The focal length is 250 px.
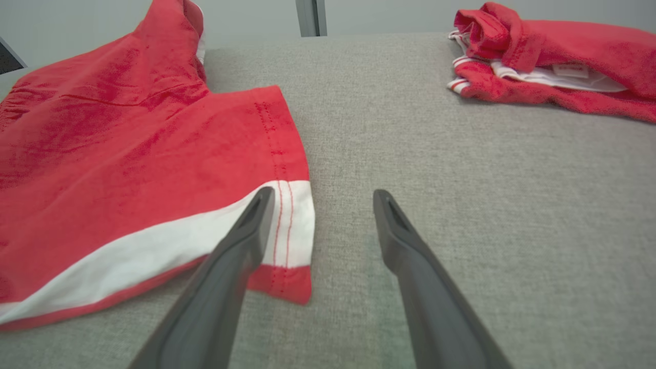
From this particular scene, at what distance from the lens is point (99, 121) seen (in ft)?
0.596

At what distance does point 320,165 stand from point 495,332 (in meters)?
0.117

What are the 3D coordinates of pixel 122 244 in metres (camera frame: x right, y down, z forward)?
(-0.092, 0.029, 0.111)

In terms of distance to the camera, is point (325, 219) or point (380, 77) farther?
point (380, 77)

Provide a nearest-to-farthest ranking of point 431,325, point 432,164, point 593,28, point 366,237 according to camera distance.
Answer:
point 431,325, point 366,237, point 432,164, point 593,28

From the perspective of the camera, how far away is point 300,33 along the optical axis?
1.956 ft

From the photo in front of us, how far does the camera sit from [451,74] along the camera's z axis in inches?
8.73

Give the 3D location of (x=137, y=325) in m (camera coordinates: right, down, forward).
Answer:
(-0.087, 0.067, 0.110)

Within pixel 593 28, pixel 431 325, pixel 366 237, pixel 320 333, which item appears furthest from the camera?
pixel 593 28

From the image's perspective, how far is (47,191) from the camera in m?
0.154

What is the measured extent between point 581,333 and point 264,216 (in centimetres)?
13.3

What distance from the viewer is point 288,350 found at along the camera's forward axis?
0.327 ft

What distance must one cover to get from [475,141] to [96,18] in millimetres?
952

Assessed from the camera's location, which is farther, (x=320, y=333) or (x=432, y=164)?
(x=432, y=164)

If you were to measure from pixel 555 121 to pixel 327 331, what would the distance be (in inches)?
7.99

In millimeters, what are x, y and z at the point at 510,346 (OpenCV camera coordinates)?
(71, 65, 94)

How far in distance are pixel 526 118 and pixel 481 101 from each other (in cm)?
3.2

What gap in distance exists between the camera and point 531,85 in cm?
17.6

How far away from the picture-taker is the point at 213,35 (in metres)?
0.632

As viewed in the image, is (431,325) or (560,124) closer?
(431,325)

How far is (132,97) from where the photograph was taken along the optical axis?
0.635 feet

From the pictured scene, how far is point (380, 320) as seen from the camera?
0.104 metres

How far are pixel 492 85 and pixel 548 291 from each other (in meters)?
0.142
